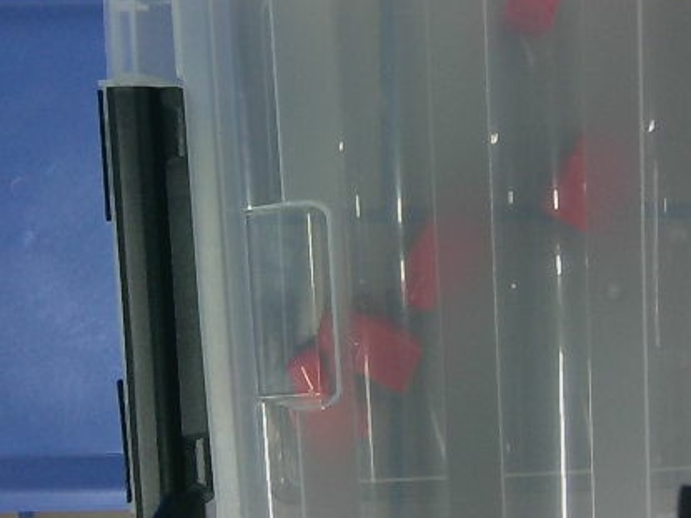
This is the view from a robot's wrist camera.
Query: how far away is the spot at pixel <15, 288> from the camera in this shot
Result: Approximately 495 mm.
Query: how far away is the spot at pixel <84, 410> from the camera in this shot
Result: Approximately 505 mm.
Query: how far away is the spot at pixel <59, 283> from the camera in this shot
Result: Approximately 494 mm.
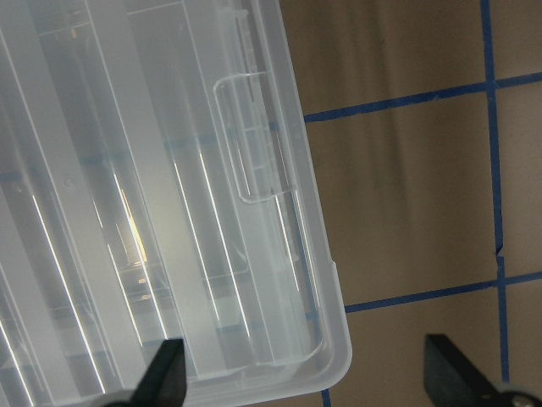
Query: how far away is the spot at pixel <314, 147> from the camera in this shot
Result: Approximately 451 mm.
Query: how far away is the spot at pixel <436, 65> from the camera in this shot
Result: Approximately 433 mm.
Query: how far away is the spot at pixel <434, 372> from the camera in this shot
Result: Approximately 136 mm.
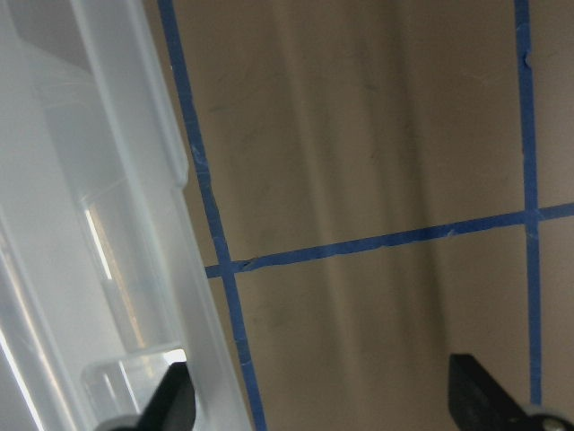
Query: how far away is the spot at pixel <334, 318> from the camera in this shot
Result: Approximately 336 mm.
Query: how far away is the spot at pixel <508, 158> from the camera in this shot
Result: Approximately 306 mm.
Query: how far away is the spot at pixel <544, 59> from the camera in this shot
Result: Approximately 290 mm.
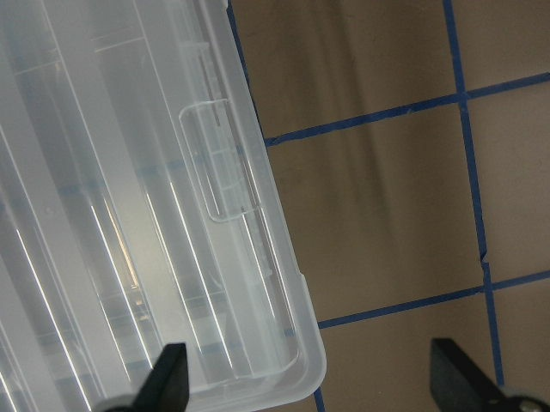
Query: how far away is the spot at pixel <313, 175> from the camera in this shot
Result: Approximately 473 mm.
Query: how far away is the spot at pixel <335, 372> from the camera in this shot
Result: Approximately 520 mm.
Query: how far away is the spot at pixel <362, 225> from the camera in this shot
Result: Approximately 485 mm.
